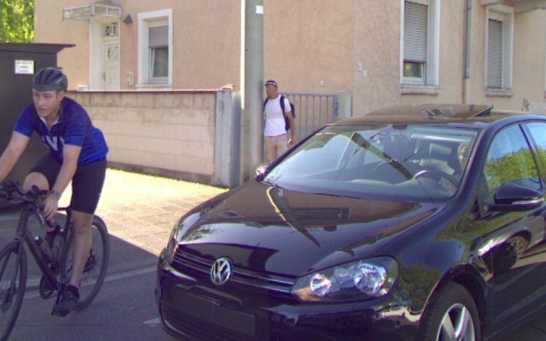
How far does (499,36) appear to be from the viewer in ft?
59.4

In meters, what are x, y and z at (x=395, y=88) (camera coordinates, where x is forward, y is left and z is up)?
(13.68, -2.41, 1.60)

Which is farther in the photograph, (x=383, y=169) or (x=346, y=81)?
(x=346, y=81)

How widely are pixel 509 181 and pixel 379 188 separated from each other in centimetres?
111

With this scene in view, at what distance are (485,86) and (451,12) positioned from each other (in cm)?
243

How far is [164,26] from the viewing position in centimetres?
1600

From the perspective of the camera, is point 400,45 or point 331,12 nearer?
point 331,12

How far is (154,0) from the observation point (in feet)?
52.1

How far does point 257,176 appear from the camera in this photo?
15.6 ft

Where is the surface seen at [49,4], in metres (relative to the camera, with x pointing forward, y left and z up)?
(18.94, 6.90, 4.95)

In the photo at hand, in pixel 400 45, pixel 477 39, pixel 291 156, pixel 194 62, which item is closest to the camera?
pixel 291 156

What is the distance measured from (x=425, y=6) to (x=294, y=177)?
11142 mm

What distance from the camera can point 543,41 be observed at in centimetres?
1983

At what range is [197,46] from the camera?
1504 centimetres

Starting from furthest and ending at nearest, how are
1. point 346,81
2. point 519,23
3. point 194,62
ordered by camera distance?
point 519,23
point 194,62
point 346,81

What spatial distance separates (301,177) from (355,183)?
115 cm

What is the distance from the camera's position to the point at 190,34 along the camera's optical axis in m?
15.2

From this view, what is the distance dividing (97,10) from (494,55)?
1033 centimetres

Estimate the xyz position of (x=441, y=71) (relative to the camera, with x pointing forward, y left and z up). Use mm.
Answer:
(15179, -3639, 2135)

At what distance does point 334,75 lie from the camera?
42.3 ft

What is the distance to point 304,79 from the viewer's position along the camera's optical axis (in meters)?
13.3

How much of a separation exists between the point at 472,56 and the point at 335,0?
4.80 meters

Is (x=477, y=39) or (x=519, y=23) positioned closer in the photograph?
(x=477, y=39)
